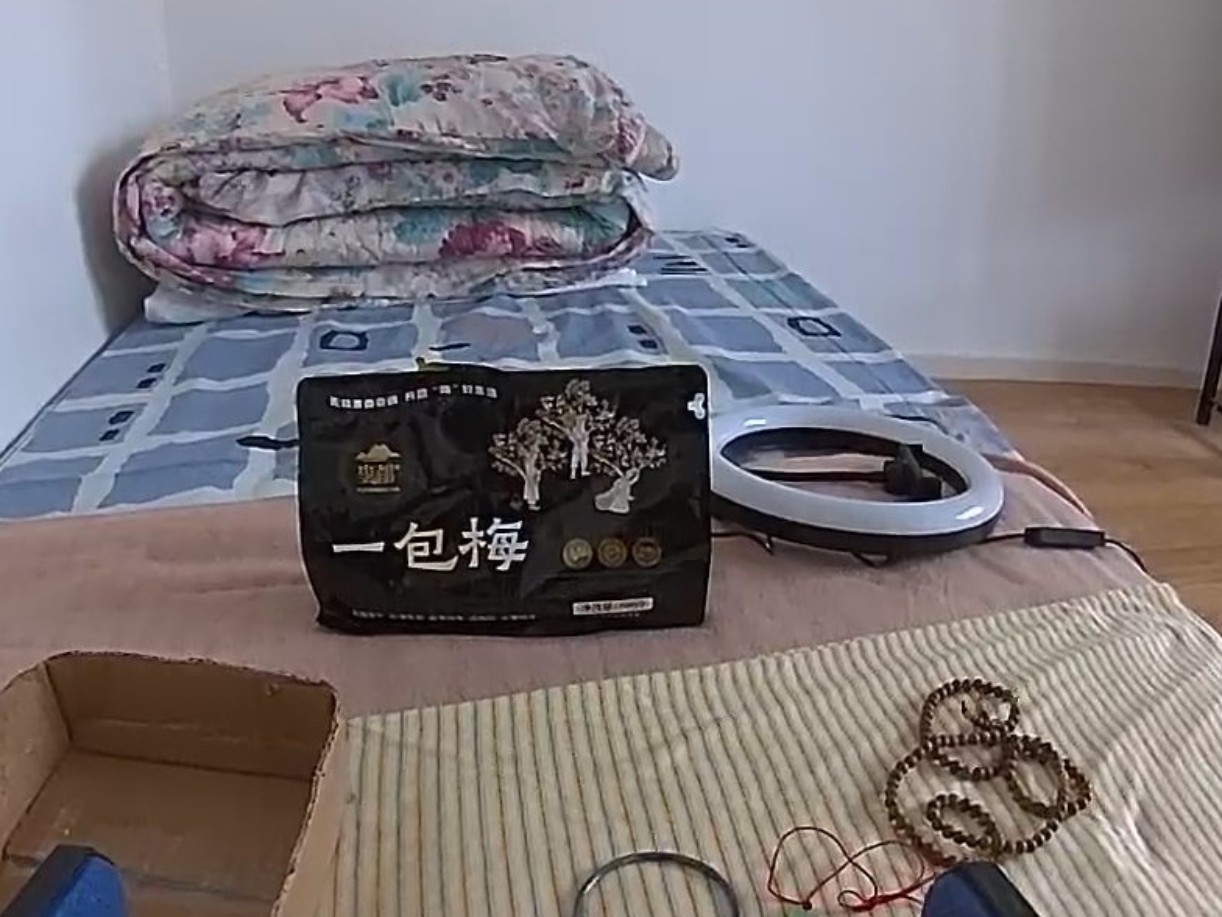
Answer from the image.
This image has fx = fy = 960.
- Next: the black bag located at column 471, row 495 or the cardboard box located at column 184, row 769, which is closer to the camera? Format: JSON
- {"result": "cardboard box"}
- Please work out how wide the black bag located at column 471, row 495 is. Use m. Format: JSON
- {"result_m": 0.153}
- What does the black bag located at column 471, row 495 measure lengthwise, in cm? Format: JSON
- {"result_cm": 23.4}
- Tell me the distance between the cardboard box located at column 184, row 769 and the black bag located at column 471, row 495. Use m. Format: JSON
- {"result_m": 0.222}
